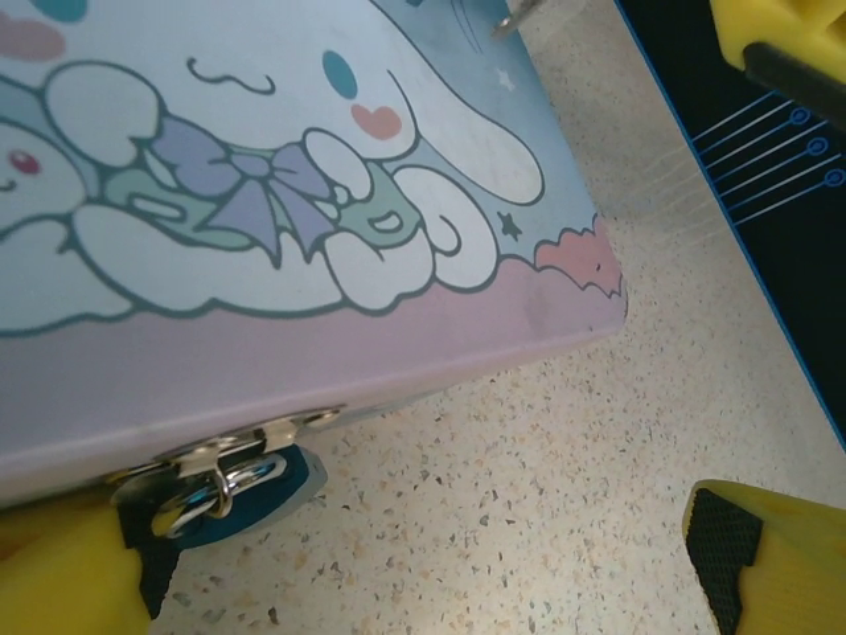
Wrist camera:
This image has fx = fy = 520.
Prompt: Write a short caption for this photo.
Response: Cartoon-decorated box on a speckled surface

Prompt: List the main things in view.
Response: Decorated box, metal latch, blue padlock, black mat, yellow gripper parts, speckled surface

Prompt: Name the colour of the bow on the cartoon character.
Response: Purple

Prompt: How far does the tin box seen at [276, 199] sit to either side of the jaws? Roughly is fine.
Response: 2 centimetres to the left

